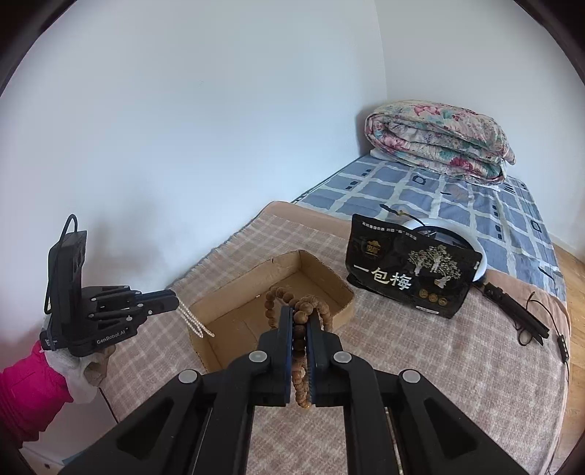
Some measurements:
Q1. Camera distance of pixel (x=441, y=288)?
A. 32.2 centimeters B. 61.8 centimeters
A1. A

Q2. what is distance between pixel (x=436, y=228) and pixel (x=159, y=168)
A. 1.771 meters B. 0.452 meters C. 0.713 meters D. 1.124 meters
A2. C

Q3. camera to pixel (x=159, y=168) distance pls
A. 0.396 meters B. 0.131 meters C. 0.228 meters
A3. A

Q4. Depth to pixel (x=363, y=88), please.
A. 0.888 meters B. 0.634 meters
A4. A

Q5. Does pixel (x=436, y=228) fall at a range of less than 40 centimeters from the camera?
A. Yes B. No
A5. B

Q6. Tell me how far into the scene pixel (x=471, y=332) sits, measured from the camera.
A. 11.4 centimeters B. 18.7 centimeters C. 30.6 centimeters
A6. C

